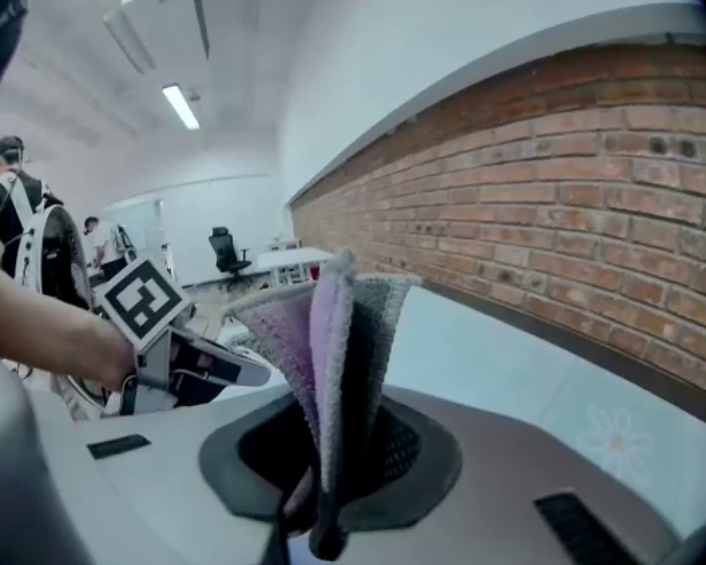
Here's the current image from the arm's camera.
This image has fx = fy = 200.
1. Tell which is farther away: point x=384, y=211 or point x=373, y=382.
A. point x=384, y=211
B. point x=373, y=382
A. point x=384, y=211
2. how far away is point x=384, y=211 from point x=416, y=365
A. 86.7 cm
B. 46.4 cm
A. 86.7 cm
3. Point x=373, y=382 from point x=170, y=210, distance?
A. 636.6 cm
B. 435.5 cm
B. 435.5 cm
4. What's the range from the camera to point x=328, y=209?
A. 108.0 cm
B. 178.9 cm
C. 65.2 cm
B. 178.9 cm
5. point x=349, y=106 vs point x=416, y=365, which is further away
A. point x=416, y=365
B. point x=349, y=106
B. point x=349, y=106
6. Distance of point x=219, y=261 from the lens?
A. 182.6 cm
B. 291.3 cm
B. 291.3 cm
